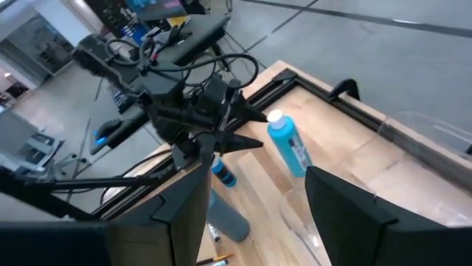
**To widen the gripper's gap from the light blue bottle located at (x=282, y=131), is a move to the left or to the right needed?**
left

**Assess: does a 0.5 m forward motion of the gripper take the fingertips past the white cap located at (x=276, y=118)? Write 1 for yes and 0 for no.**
1

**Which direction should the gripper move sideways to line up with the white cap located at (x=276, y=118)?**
right

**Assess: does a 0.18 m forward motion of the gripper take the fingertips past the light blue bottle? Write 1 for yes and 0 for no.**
0

